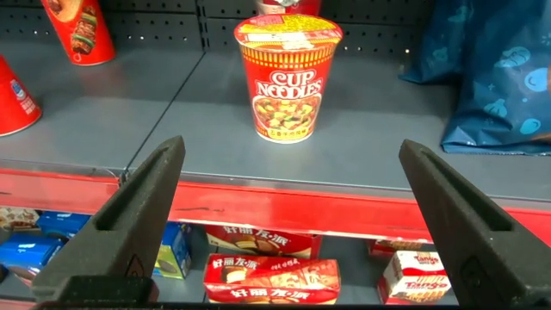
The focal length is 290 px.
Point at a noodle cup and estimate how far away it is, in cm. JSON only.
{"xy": [287, 41], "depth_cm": 23.4}
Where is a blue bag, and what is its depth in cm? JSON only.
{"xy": [500, 121], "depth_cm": 27.0}
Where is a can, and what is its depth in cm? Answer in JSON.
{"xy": [75, 15], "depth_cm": 38.8}
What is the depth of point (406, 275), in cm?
48.5
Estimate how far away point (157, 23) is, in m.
0.463
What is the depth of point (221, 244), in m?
0.645
